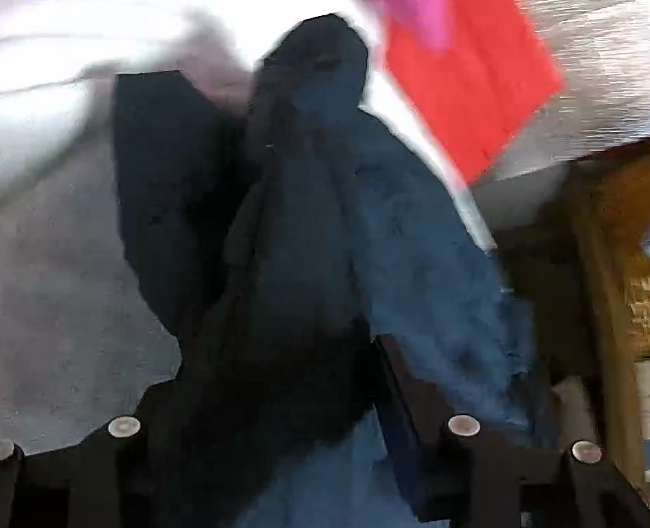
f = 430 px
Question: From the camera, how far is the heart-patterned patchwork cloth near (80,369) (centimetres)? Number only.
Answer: Not in frame.

